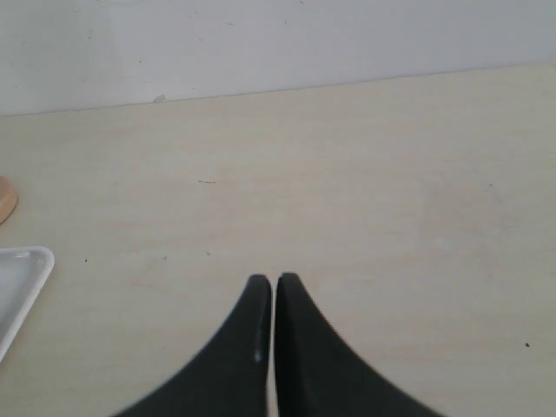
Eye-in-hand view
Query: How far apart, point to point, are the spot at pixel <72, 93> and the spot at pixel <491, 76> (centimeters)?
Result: 63.9 cm
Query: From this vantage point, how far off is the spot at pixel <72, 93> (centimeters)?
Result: 69.1 cm
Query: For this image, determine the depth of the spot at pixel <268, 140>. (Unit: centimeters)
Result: 54.8 cm
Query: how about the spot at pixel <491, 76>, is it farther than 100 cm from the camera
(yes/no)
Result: no
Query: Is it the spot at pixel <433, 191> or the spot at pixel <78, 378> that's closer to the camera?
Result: the spot at pixel <78, 378>
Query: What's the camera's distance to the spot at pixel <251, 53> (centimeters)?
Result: 64.0 cm
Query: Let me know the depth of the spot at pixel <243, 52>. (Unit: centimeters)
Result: 63.9 cm
